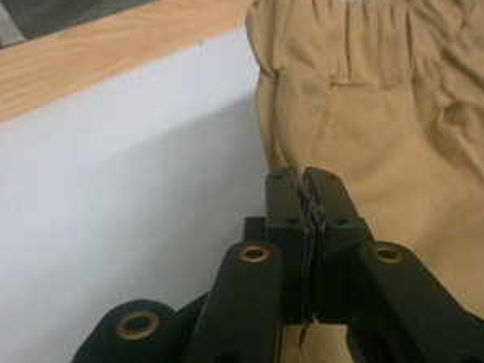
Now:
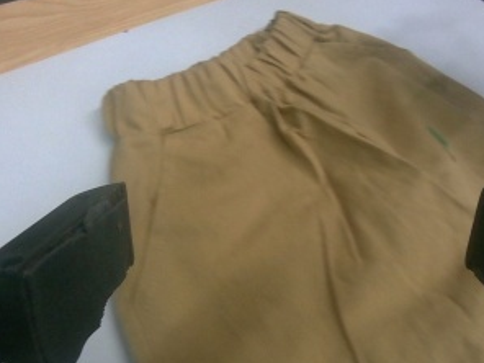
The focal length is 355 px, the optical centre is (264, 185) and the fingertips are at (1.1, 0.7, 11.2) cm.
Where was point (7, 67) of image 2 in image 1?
[99, 77]
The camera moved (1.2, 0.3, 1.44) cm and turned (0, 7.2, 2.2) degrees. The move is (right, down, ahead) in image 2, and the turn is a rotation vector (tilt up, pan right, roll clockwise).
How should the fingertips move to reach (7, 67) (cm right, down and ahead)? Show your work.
Match in image 1: (99, 77)
Lens distortion: small
With the camera's turn undone = (99, 77) rotated by (0, -7.2, -2.2) degrees = (37, 77)
Disparity in x = 37 − 7 = 30 px
Pixels from centre = 37 − 264 = -227 px
Depth = (focal length × move right − pixels from centre × move ahead) ÷ disparity = (355 × 1.2 − (-227) × 1.44) ÷ 30 = (426 − (-326.88)) ÷ 30 = 752.88 ÷ 30 = 25.1 cm
Right of the camera ≈ -18.4 cm
Down from the camera ≈ -8.5 cm
Offset = (right, down, depth) − fingertips = (-18.4, -8.5, 25.1) − (1.1, 0.7, 11.2) = (-19.5, -9.2, 13.9) cm
Would closing now pinch that exact spot? no
